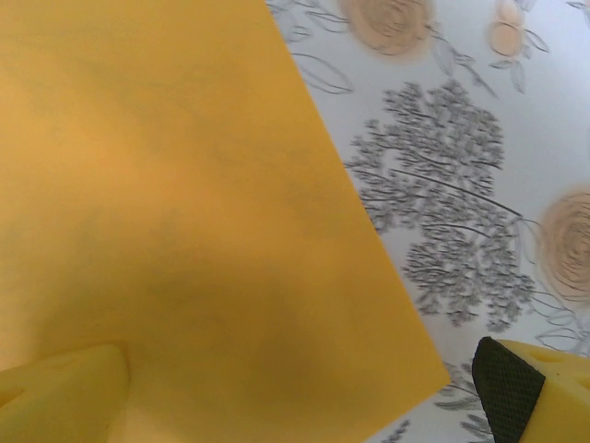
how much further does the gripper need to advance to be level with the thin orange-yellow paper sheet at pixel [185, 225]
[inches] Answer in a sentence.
The along-axis distance from the fingertips to the thin orange-yellow paper sheet at pixel [185, 225] works out to 0.7 inches.
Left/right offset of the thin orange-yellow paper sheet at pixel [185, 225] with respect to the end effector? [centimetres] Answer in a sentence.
Laterally, the thin orange-yellow paper sheet at pixel [185, 225] lies away from the gripper tips by 3.1 centimetres left.
